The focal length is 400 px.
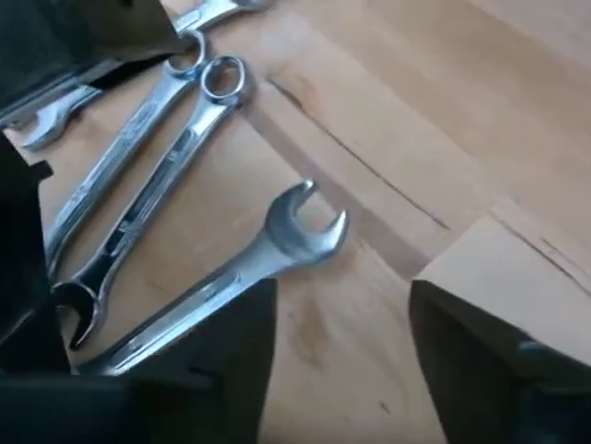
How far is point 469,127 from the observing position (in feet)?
0.416

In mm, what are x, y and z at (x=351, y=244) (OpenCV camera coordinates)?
(18, 7, 127)

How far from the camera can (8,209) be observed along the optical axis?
119 mm

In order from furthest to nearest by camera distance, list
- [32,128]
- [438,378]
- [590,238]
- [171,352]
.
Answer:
[32,128]
[590,238]
[438,378]
[171,352]

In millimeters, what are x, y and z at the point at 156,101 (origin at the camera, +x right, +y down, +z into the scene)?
(-54, -47, 158)

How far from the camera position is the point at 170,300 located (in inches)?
5.48

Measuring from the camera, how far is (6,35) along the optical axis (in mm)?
73

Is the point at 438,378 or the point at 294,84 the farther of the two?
the point at 294,84

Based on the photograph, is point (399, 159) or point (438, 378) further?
point (399, 159)

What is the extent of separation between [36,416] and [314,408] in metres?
0.092

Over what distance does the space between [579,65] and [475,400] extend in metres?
0.112

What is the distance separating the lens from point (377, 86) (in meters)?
0.140

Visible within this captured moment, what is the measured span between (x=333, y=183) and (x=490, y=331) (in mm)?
74

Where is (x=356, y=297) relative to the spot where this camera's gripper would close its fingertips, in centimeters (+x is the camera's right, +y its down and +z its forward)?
(0.5, 0.4, 1.3)

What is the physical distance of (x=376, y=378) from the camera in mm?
113

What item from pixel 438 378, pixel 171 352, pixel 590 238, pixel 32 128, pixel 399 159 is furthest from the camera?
pixel 32 128

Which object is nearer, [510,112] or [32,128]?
[510,112]

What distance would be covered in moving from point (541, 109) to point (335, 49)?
2.89 inches

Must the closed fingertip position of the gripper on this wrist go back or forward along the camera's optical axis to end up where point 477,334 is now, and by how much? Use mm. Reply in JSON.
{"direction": "back", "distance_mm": 37}

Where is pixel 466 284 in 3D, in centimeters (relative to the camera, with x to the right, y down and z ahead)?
(4.9, 1.8, 11.4)

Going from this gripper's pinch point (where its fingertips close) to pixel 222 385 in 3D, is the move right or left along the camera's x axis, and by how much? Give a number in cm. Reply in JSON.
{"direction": "left", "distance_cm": 2.4}

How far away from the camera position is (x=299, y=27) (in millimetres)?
155

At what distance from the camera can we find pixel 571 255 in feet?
0.355

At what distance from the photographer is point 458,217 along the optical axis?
0.393ft

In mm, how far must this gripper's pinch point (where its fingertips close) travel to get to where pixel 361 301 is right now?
15

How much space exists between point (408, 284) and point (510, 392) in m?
0.057

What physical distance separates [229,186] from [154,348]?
61 mm
